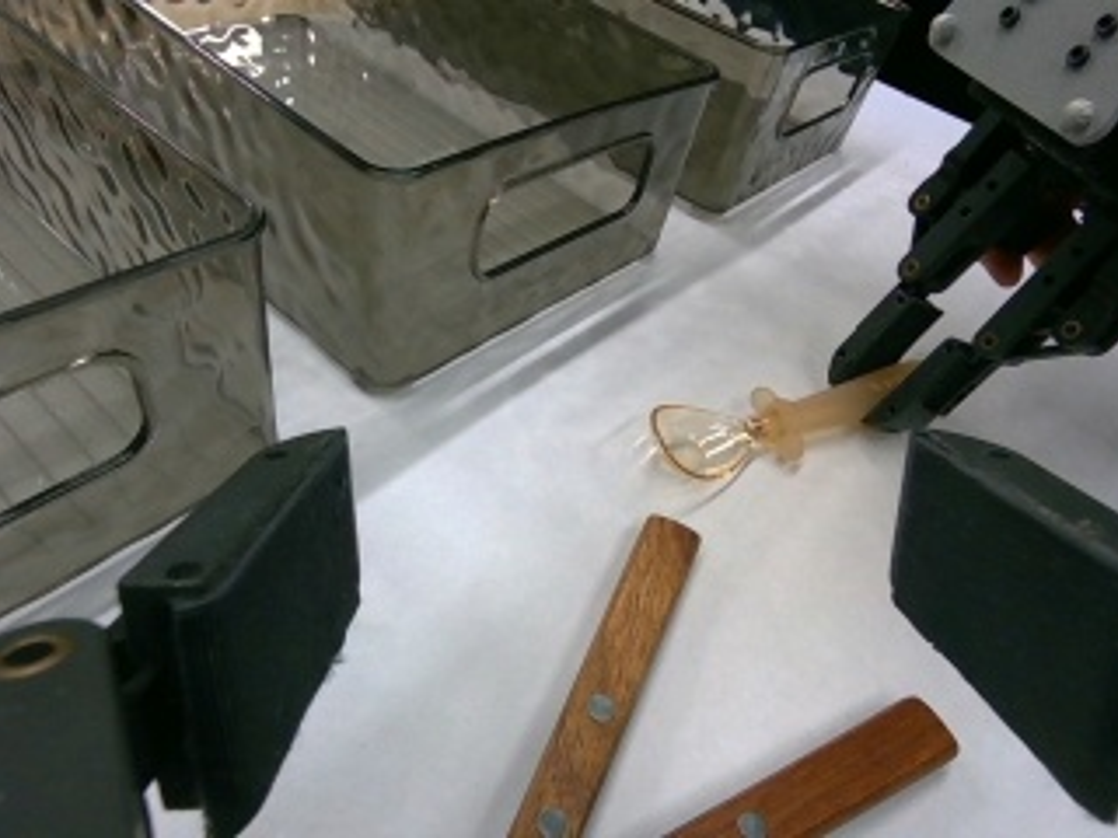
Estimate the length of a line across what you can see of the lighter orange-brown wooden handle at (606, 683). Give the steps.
Real size: about 1.3 cm
Endpoints: (582, 673), (636, 697)
Size in pixels = sqrt((636 - 582)^2 + (697 - 673)^2) = 59 px
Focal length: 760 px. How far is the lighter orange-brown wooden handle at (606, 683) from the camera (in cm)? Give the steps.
Distance = focal length * real size / size in pixels = 760 * 1.3 / 59 = 16.7 cm
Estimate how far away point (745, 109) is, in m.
0.31
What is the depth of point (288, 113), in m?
0.19
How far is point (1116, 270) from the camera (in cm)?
20.7
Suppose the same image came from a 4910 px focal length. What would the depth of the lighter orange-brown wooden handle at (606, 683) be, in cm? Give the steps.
Distance = focal length * real size / size in pixels = 4910 * 1.3 / 59 = 108.2 cm
